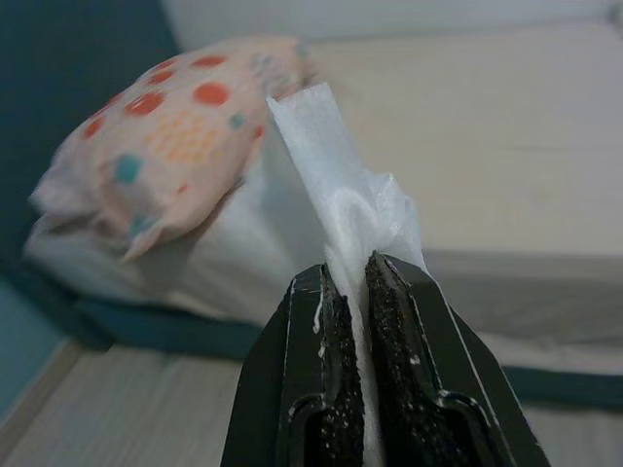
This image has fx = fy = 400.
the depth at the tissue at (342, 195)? 10.4cm
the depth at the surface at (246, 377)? 6.5cm
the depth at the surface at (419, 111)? 82.5cm
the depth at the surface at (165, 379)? 95.8cm
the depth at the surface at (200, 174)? 62.5cm
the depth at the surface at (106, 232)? 68.3cm
